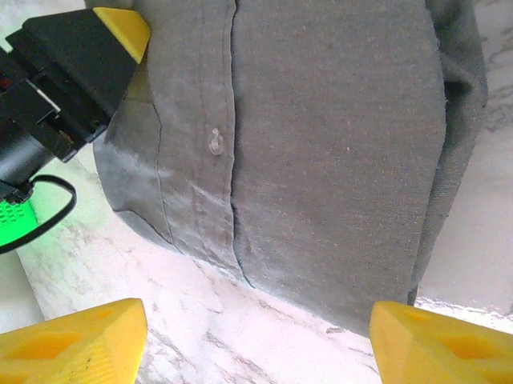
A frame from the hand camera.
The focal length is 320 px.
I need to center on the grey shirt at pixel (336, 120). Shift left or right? right
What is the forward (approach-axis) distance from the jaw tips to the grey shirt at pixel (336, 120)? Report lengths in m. 0.058
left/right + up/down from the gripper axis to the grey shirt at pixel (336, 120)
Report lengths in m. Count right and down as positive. [0.031, -0.046]
